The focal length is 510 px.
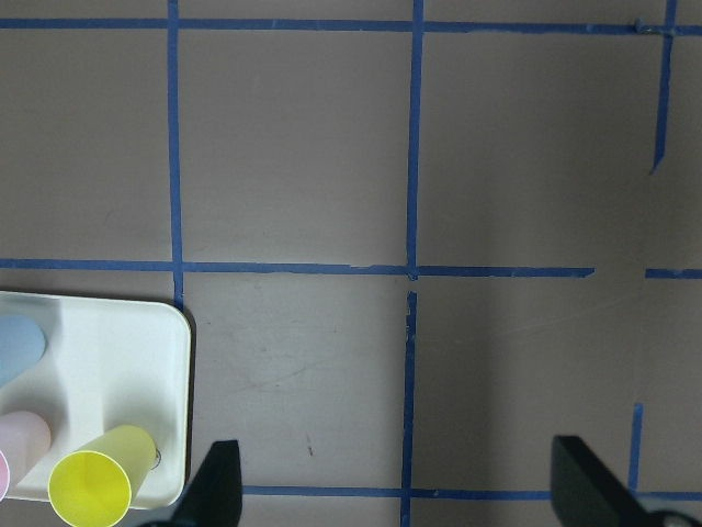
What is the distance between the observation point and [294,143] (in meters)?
0.50

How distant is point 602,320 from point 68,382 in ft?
1.84

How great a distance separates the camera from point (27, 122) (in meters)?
0.50

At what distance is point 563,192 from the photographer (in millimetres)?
508

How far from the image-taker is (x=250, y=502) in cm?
55.7

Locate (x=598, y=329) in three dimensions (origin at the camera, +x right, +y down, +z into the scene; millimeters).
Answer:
(246, 67, 529)

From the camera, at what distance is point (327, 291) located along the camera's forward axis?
0.52 m

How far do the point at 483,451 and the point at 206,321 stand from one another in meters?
0.32

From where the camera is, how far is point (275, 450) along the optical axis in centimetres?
55.0

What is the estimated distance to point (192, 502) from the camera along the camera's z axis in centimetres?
11.6

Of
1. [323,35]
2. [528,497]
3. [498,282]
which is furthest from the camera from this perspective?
[528,497]

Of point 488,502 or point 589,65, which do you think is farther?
point 488,502

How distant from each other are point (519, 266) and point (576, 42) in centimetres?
21.9

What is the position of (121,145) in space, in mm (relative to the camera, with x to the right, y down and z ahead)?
(-234, -117, 502)

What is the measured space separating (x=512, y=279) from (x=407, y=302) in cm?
10.9

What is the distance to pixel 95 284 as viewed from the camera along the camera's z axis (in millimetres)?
524

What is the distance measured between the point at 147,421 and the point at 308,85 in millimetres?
384

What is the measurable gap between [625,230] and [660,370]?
6.10 inches

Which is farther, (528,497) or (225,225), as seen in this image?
(528,497)

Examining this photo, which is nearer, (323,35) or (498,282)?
(323,35)

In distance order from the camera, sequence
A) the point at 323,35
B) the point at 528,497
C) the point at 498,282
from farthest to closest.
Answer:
the point at 528,497 > the point at 498,282 > the point at 323,35

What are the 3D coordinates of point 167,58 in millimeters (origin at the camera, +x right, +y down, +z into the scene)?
(-183, -197, 488)

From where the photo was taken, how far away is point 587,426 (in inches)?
21.45
